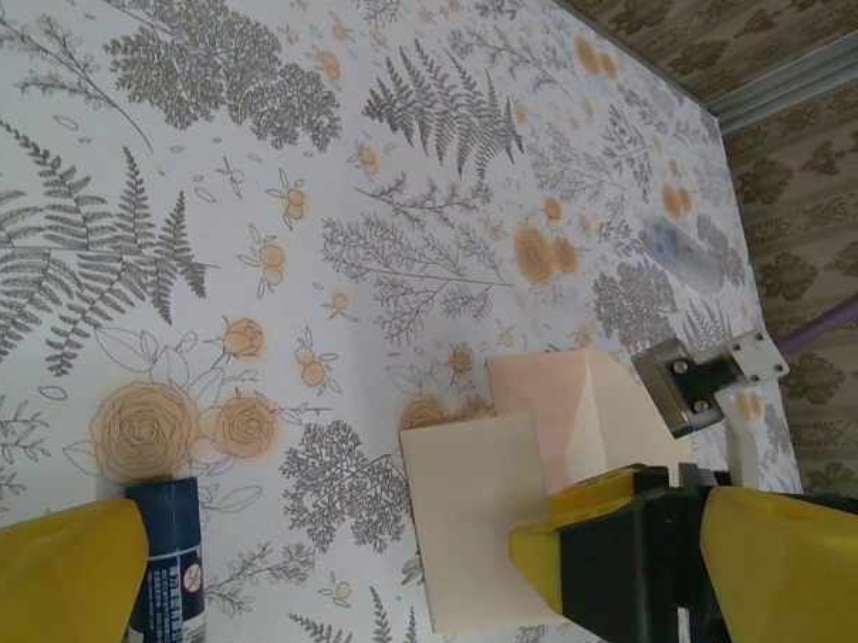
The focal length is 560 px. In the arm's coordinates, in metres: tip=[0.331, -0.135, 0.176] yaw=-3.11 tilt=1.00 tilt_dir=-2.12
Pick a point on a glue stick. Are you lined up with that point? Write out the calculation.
Glue stick: at (169, 579)
Going straight down, the gripper lands at: (166, 515)
Offset right in the picture: about 0.003 m
Offset up in the picture: about -0.020 m
Picture right, in the arm's axes = (cos(yaw), sin(yaw)) = (cos(-3.11), sin(-3.11)) = (-1.000, -0.032)
Picture up, in the arm's axes = (-sin(yaw), cos(yaw)) = (0.032, -1.000)
Move = offset right * picture right + offset up * picture up = 0.003 * (-1.000, -0.032) + (-0.020) * (0.032, -1.000) = (-0.004, 0.020) m
New position = tip + move = (0.331, -0.135) + (-0.004, 0.020) = (0.327, -0.115) m
Distance to move = sqrt((-0.004)^2 + 0.020^2) = 0.02040 m
Lined up (within 0.02 m)? 0.02040 >= 0.02, so no
